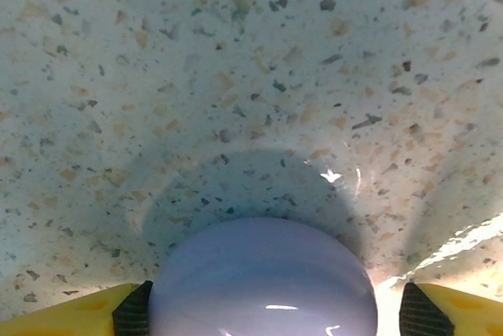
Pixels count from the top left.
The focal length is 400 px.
The Euclidean distance from the gripper fingertips to the lilac earbud @ [264, 309] is 0.7 in.
